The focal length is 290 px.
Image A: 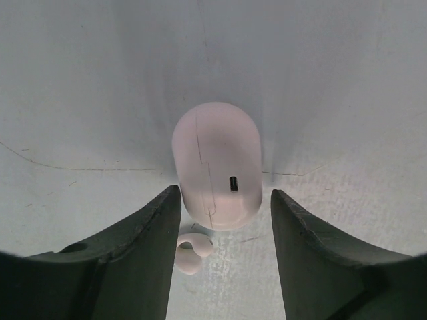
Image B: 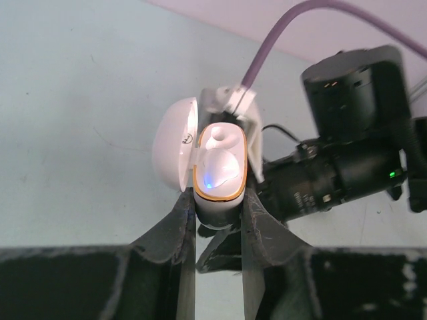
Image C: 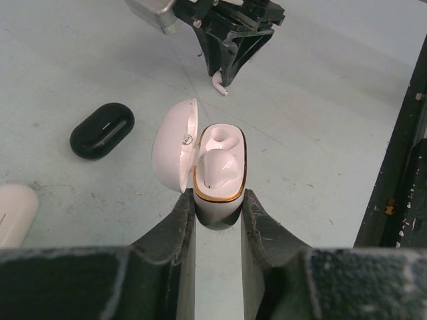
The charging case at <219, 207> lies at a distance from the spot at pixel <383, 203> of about 246 mm.
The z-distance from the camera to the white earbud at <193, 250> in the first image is 174 mm.
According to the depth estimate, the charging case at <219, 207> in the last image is 114 mm from the camera.
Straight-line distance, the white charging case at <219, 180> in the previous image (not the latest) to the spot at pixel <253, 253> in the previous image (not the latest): 40 mm.
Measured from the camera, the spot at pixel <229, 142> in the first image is 128 mm away.
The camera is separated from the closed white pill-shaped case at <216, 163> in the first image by 131 mm.
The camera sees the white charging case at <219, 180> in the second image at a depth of 114 mm.
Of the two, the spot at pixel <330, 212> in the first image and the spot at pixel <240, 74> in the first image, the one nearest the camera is the spot at pixel <240, 74> in the first image.
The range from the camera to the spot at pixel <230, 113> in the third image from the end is 129 mm.
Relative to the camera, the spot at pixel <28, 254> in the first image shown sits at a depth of 198 mm.
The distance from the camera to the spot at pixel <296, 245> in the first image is 95 mm.
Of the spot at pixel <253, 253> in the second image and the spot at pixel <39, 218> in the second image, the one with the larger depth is the spot at pixel <39, 218> in the second image.
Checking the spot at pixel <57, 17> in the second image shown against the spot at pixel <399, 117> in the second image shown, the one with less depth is the spot at pixel <399, 117> in the second image shown.
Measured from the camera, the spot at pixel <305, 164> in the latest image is 290 mm away.
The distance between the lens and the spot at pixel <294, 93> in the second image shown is 653 mm.
